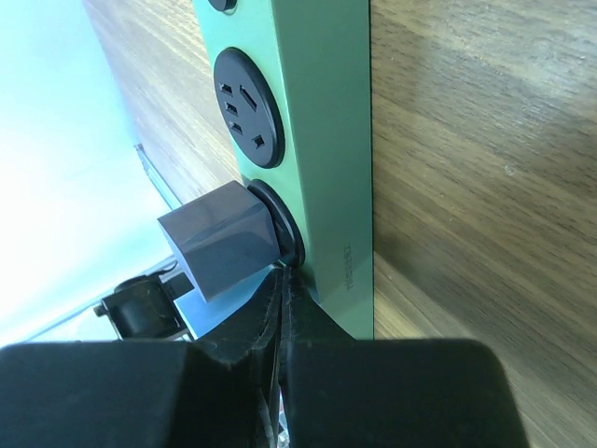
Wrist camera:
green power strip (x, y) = column 317, row 112
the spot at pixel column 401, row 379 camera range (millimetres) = 32
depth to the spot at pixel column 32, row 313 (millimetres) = 725
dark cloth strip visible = False.
